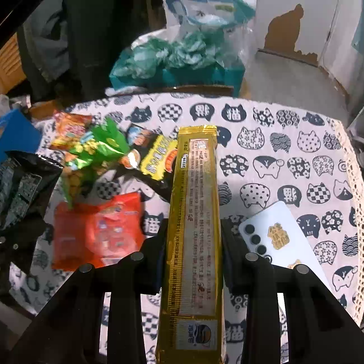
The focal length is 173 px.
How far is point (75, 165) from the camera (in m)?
0.185
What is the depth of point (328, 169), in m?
0.213
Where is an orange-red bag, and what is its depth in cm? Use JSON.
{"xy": [97, 232], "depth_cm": 17.3}
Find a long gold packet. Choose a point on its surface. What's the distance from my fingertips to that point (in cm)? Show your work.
Where the fingertips would meet: pixel (196, 229), depth ≈ 12.9 cm
Long gold packet: pixel (194, 224), depth ≈ 9.3 cm
Forward = object depth − fingertip depth = 9.3 − 12.9 = -3.6 cm
Right of the fingertips ≈ -0.1 cm
Down from the fingertips ≈ -1.3 cm
Distance = √(forward² + right² + down²) = √((-3.6)² + (-0.1)² + (-1.3)²) = 3.8 cm
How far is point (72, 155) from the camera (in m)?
0.185
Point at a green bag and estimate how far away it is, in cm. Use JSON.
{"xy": [95, 157], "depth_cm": 19.4}
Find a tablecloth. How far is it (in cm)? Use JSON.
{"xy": [285, 157], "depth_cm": 23.5}
